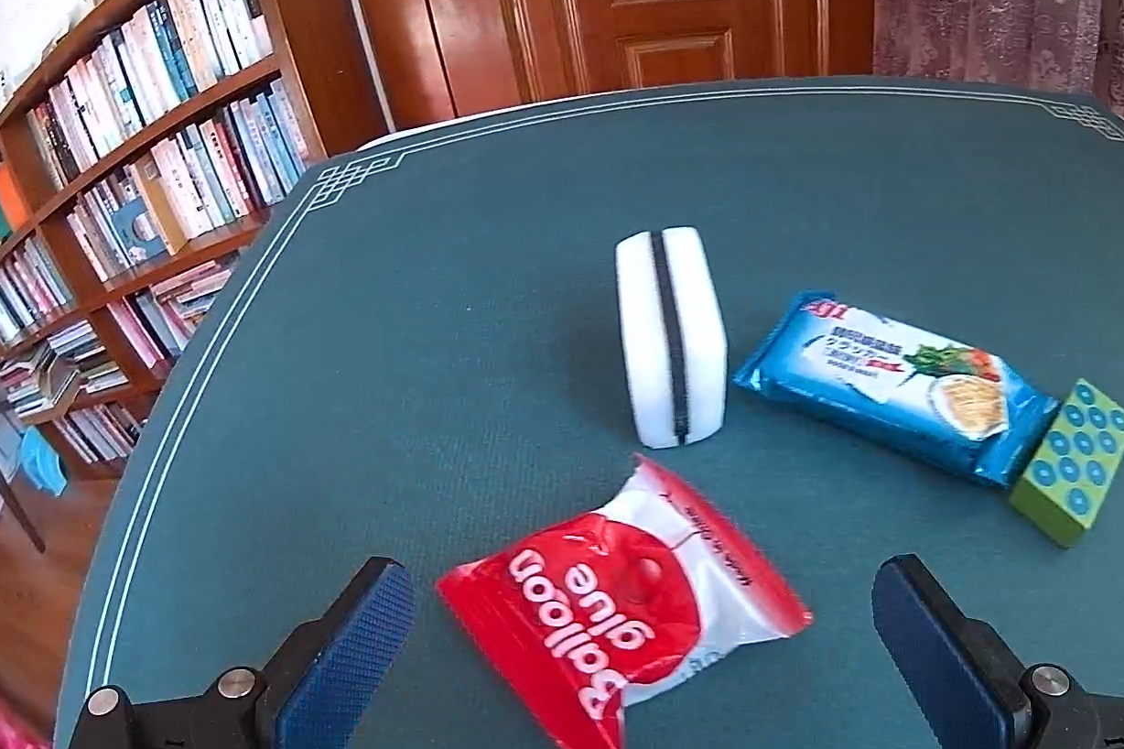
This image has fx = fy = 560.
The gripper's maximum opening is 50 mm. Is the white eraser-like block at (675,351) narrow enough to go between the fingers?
yep
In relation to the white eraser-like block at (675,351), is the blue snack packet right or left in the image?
right
